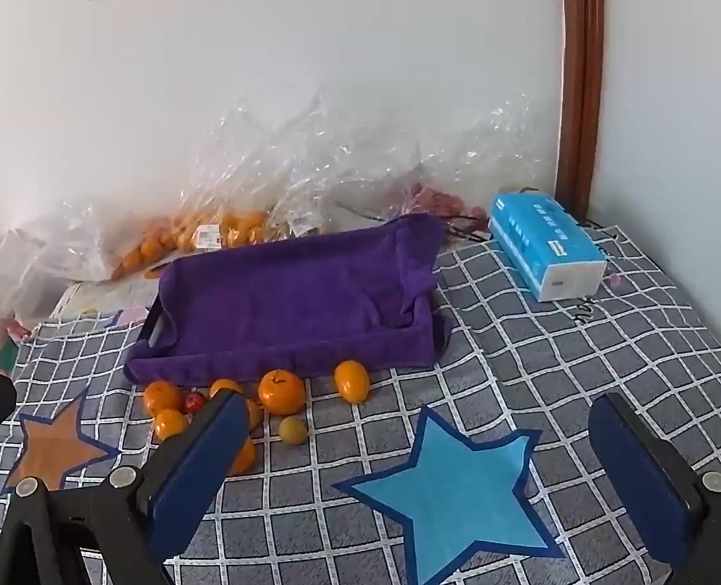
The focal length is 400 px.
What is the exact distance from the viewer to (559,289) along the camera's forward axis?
0.401m

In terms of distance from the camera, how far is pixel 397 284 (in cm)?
46.5

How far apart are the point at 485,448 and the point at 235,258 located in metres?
0.398

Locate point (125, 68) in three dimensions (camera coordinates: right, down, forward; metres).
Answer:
(-0.415, -0.365, 0.512)

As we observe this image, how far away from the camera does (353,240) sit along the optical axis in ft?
1.724

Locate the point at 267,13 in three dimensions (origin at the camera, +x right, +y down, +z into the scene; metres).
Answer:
(-0.160, -0.423, 0.494)

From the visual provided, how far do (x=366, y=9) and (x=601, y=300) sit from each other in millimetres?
536

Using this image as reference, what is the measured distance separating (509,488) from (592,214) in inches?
23.02

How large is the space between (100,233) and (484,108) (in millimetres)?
630

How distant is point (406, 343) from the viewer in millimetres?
367

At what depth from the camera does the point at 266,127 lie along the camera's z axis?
21.07 inches

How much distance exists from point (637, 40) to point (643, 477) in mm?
626

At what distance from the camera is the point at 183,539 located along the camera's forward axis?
0.072 m

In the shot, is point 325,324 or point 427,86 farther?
point 427,86

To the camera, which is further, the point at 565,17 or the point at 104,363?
the point at 565,17

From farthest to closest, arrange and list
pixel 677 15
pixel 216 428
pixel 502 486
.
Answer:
pixel 677 15 > pixel 502 486 > pixel 216 428

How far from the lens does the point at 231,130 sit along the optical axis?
525 mm

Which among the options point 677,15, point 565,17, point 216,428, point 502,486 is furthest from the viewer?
point 565,17

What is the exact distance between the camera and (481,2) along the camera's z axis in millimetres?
495

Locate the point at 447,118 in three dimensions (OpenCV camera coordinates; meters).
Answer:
(0.140, -0.291, 0.612)

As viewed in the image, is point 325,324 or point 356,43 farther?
point 356,43

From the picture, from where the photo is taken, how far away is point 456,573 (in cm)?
22.0

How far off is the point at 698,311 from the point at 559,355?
0.886 feet
